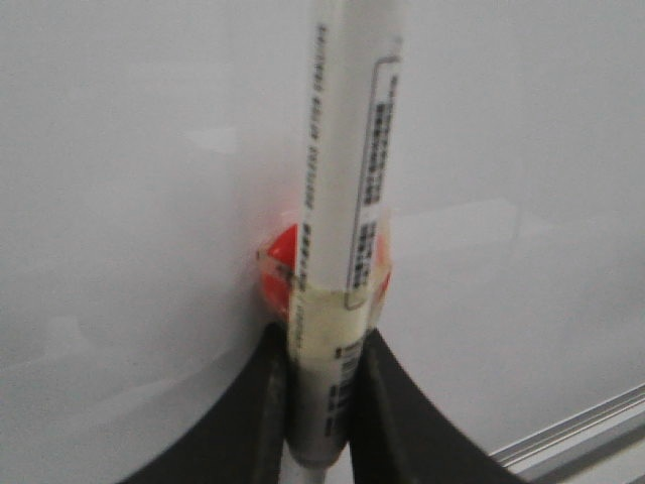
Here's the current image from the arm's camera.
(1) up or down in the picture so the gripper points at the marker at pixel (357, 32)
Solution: up
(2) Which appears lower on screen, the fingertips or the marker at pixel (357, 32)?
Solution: the fingertips
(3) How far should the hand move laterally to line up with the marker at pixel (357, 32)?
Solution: right: 0.6 cm
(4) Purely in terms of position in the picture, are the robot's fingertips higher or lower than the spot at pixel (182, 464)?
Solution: higher
